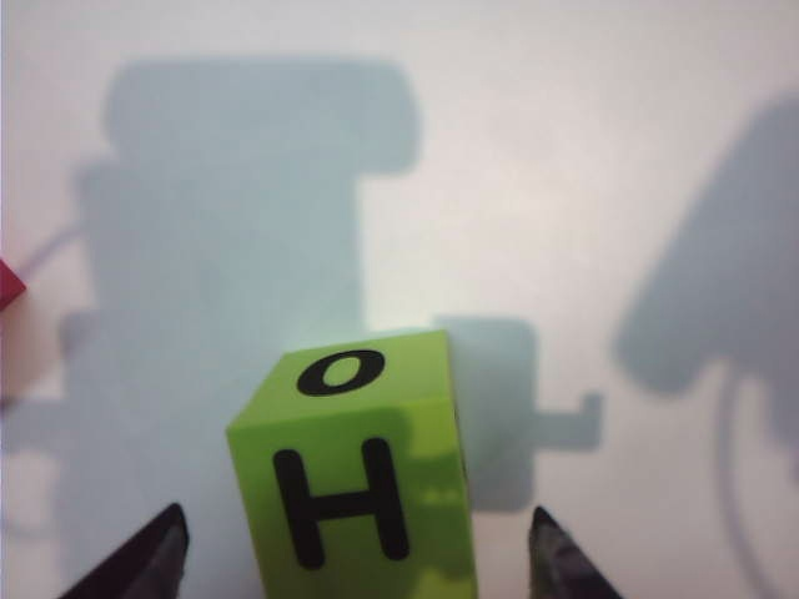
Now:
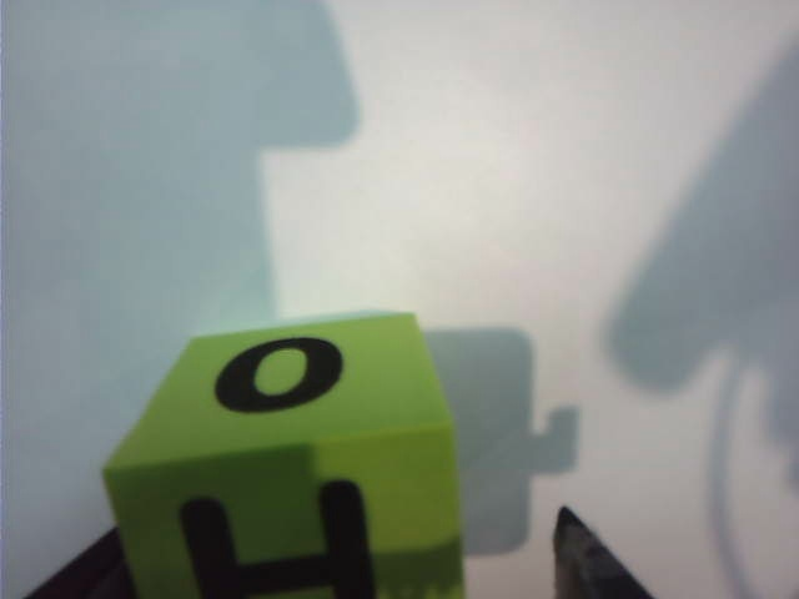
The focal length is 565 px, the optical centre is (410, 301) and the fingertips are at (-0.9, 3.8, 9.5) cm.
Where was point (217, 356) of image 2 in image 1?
[300, 363]
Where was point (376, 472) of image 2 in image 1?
[400, 432]
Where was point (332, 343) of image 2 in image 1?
[379, 352]
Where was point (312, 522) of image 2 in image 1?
[358, 467]
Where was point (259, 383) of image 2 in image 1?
[326, 379]
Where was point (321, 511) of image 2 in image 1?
[363, 459]
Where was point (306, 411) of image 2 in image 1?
[355, 394]
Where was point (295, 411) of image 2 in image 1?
[348, 395]
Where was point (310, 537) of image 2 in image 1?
[357, 477]
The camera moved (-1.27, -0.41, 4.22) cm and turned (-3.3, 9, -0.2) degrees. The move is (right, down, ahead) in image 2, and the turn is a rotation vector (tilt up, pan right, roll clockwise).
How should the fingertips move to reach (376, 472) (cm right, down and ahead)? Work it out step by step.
In image 1: (400, 432)
Lens distortion: small
Without the rotation = (400, 432) rotated by (3.3, -9, 0.2) degrees = (310, 400)
Shift in y = 400 − 472 = -72 px
Pixels from centre = 400 − 301 = 99 px
Depth = (focal length × move down − pixels from centre × move ahead) ÷ shift = (565 × (-0.41) − 99 × 4.22) ÷ (-72) = (-231.65 − 417.78) ÷ (-72) = -649.43 ÷ (-72) = 9.0 cm
Right of the camera = (x − centre x) × depth ÷ focal length = (376 − 410) × 9.0 ÷ 565 = -0.5 cm
Down from the camera = (y − centre y) × depth ÷ focal length = (472 − 301) × 9.0 ÷ 565 = 2.7 cm
Offset = (right, down, depth) − fingertips = (-0.5, 2.7, 9.0) − (-0.9, 3.8, 9.5) = (0.4, -1.1, -0.5) cm
Between the fingers? maybe
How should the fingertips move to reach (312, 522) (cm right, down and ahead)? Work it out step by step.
In image 1: (358, 467)
Lens distortion: small
Without the rotation = (358, 467) rotated by (3.3, -9, 0.2) degrees = (267, 436)
Shift in y = 436 − 522 = -86 px
Pixels from centre = 436 − 301 = 135 px
Depth = (focal length × move down − pixels from centre × move ahead) ÷ shift = (565 × (-0.41) − 135 × 4.22) ÷ (-86) = (-231.65 − 569.7) ÷ (-86) = -801.35 ÷ (-86) = 9.3 cm
Right of the camera = (x − centre x) × depth ÷ focal length = (312 − 410) × 9.3 ÷ 565 = -1.6 cm
Down from the camera = (y − centre y) × depth ÷ focal length = (522 − 301) × 9.3 ÷ 565 = 3.6 cm
Offset = (right, down, depth) − fingertips = (-1.6, 3.6, 9.3) − (-0.9, 3.8, 9.5) = (-0.7, -0.2, -0.2) cm
Between the fingers? yes
